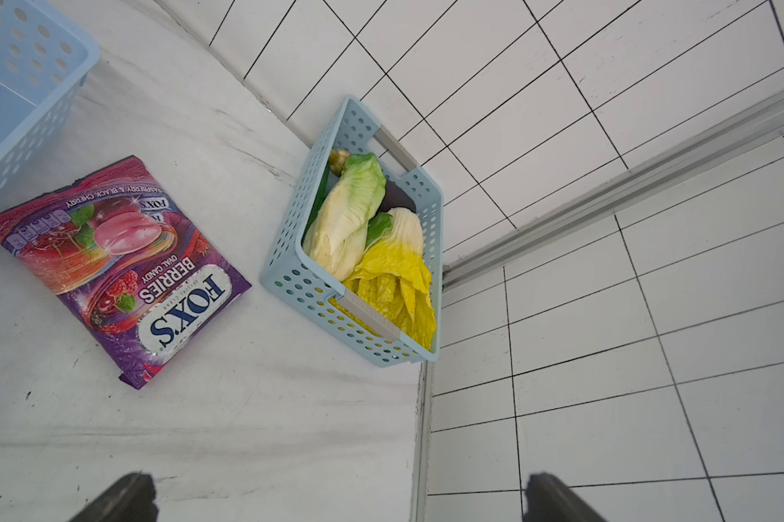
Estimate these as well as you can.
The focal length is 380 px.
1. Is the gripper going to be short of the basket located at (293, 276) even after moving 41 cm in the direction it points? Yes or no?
no
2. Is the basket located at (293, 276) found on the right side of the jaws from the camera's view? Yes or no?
no
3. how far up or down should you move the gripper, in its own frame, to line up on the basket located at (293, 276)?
8.3 cm down
